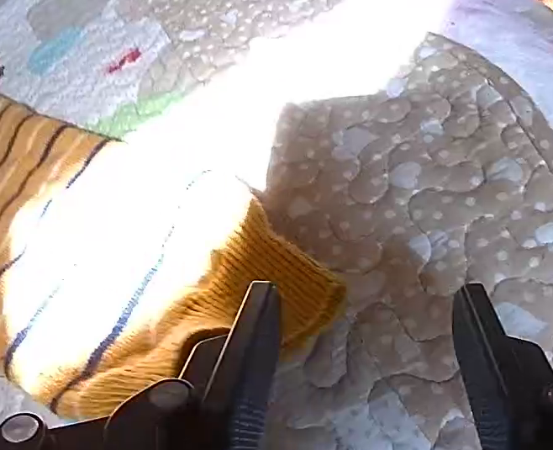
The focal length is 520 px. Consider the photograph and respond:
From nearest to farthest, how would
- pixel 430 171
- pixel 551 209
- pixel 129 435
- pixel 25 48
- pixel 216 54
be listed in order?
pixel 129 435 → pixel 551 209 → pixel 430 171 → pixel 216 54 → pixel 25 48

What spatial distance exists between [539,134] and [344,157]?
0.077 m

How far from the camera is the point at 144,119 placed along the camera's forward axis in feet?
0.857

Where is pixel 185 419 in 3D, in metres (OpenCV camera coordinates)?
(-0.015, 0.031, 0.078)

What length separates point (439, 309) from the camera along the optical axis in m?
0.157

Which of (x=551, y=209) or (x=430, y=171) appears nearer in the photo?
(x=551, y=209)

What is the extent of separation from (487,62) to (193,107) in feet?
0.464

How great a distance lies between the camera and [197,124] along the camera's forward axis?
0.242m

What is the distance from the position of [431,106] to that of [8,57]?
0.369 meters

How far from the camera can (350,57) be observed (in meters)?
0.230

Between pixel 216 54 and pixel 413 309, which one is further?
pixel 216 54

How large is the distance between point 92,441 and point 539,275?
134mm

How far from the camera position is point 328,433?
15.1 centimetres

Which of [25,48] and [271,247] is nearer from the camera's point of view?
[271,247]

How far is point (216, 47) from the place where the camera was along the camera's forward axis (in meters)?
0.271

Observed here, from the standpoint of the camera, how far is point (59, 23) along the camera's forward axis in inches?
14.93

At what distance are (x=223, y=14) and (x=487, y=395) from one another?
0.264 meters

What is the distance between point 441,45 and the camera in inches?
8.44

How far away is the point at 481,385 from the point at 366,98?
153 mm

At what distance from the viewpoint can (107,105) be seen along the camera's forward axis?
28.3 cm

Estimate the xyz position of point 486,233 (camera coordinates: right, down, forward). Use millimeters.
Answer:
(69, 4, 162)

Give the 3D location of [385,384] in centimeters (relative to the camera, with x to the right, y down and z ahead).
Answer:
(3.2, 5.0, 15.2)

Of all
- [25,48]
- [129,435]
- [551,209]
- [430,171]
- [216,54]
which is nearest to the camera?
[129,435]
